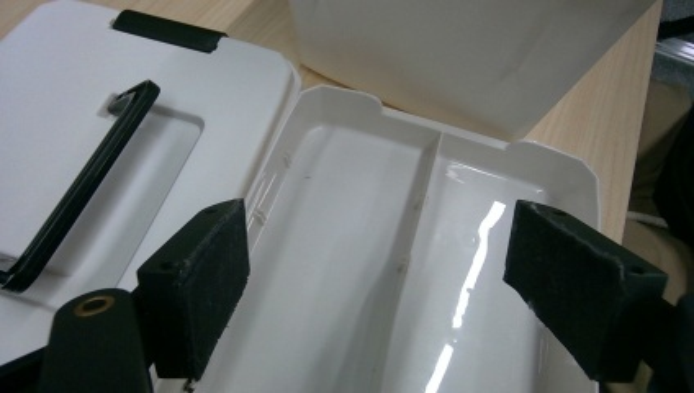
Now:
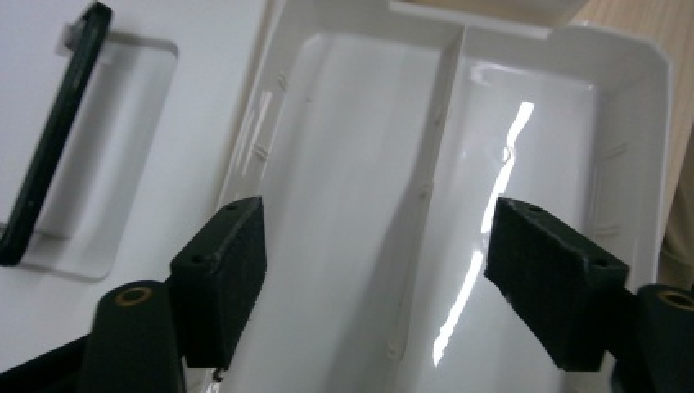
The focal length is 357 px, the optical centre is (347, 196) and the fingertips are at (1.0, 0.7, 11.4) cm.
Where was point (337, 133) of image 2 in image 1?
[329, 207]
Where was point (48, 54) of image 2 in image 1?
[90, 115]
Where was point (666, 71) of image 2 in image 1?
[595, 183]
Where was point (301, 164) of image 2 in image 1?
[295, 231]
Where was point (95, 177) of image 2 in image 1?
[107, 223]
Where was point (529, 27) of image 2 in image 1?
[491, 139]
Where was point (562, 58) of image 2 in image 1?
[518, 165]
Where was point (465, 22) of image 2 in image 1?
[441, 129]
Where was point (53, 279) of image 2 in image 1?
[43, 313]
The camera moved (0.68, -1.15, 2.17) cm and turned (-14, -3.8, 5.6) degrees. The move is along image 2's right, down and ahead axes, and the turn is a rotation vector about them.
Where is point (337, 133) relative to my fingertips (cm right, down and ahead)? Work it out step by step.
In image 1: (329, 207)
Lens distortion: small
Without the rotation = (329, 207) rotated by (14, 3.8, -5.6) degrees = (349, 119)
Shift in y = 119 - 133 = -14 px
Pixels from centre = 119 - 196 = -77 px
Depth = (focal length * move down - pixels from centre * move ahead) / shift = (357 * (-1.15) - (-77) * 2.17) / (-14) = (-410.55 - (-167.09)) / (-14) = -243.46 / (-14) = 17.4 cm
Right of the camera = (x - centre x) * depth / focal length = (337 - 347) * 17.4 / 357 = -0.5 cm
Down from the camera = (y - centre y) * depth / focal length = (133 - 196) * 17.4 / 357 = -3.1 cm
Offset = (right, down, depth) - fingertips = (-0.5, -3.1, 17.4) - (1.0, 0.7, 11.4) = (-1.5, -3.8, 6.0) cm
Between the fingers? no
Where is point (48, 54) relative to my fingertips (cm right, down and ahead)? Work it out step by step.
In image 1: (90, 115)
Lens distortion: small
Without the rotation = (90, 115) rotated by (14, 3.8, -5.6) degrees = (95, 49)
Shift in x = 95 - 48 = 47 px
Pixels from centre = 95 - 347 = -252 px
Depth = (focal length * move right - pixels from centre * move ahead) / shift = (357 * 0.68 - (-252) * 2.17) / 47 = (242.76 - (-546.84)) / 47 = 789.6 / 47 = 16.8 cm
Right of the camera ~ -14.2 cm
Down from the camera ~ -6.8 cm
Offset = (right, down, depth) - fingertips = (-14.2, -6.8, 16.8) - (1.0, 0.7, 11.4) = (-15.2, -7.5, 5.4) cm
Between the fingers? no
